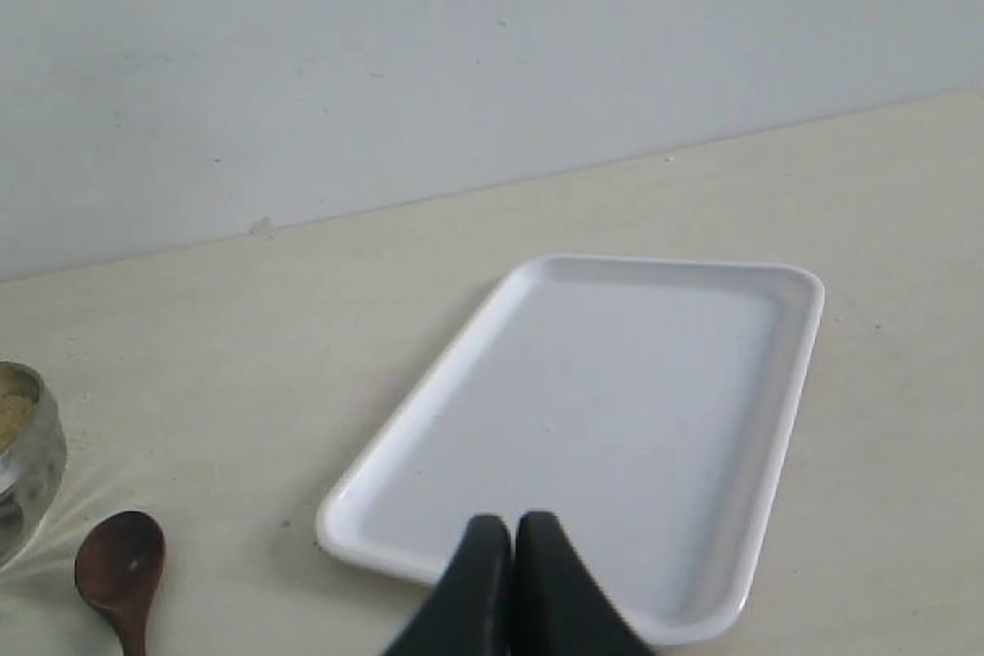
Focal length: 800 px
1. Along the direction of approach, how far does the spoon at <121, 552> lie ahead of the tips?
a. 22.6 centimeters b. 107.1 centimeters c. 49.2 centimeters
a
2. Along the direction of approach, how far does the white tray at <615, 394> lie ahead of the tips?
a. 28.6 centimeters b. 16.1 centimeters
a
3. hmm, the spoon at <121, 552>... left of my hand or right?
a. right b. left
b
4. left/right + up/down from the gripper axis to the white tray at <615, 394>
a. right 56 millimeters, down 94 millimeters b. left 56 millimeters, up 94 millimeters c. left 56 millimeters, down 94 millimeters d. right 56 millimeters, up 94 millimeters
a
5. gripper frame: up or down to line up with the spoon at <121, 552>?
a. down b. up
a
